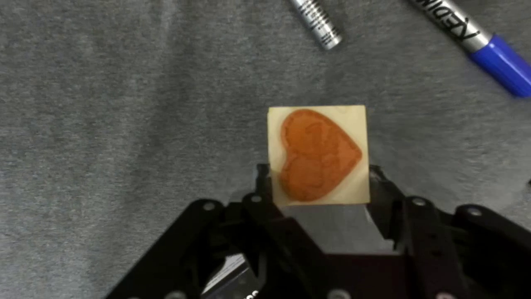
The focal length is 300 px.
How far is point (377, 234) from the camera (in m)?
0.253
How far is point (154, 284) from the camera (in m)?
0.080
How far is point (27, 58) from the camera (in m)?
0.207
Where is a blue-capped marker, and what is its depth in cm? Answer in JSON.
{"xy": [493, 54], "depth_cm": 20.5}
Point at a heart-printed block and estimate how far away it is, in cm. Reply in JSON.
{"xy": [323, 153], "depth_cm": 15.3}
